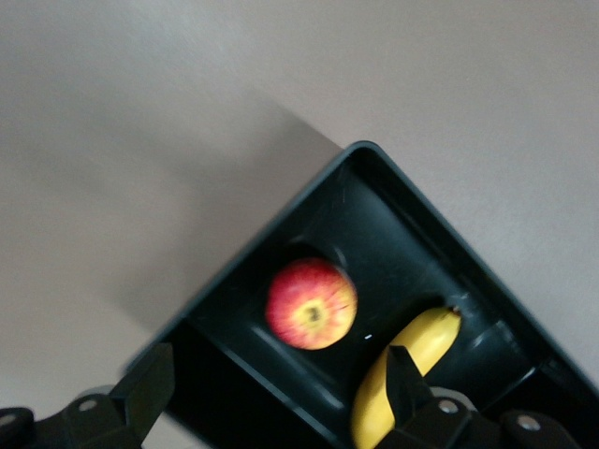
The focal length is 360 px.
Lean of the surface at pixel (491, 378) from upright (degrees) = 90
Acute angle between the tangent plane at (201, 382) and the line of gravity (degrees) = 3
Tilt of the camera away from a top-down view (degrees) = 13
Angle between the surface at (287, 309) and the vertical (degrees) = 74
